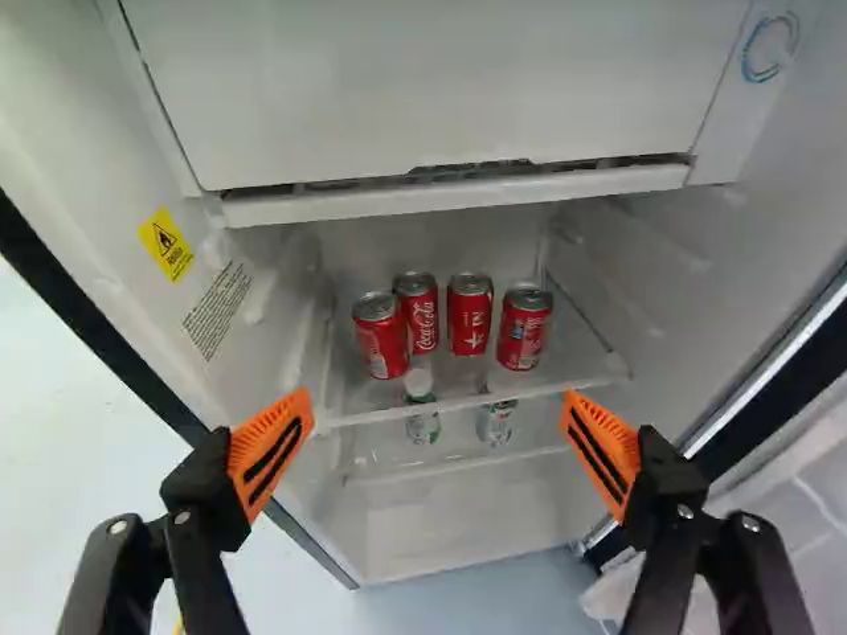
> How wide is the red drink can seen at (380, 324), for grasping purposes (centimetres)? Answer in JSON.
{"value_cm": 5.2}
> The red drink can seen at (380, 324) or the fridge, farther from camera? Answer in JSON.
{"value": "red drink can"}
> Looking at this picture, how long is the red drink can seen at (380, 324) (centimetres)? Answer in JSON.
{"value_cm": 10.8}
